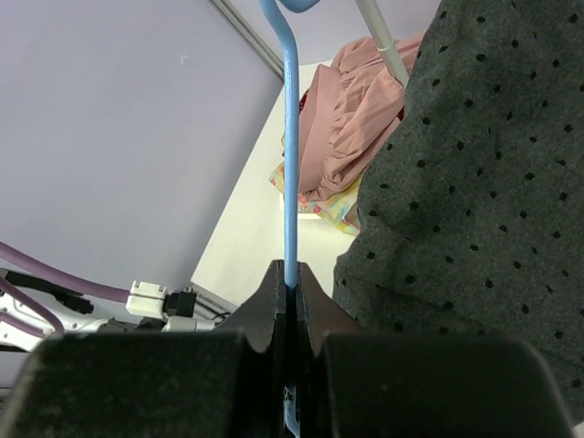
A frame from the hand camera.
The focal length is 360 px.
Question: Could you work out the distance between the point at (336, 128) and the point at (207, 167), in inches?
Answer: 20.5 inches

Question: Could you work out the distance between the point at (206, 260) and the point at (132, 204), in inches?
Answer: 9.1 inches

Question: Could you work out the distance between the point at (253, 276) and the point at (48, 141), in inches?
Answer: 19.9 inches

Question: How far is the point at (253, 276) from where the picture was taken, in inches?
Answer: 32.2 inches

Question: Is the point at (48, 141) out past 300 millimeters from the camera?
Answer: Yep

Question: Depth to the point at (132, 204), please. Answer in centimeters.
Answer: 86.1 centimeters

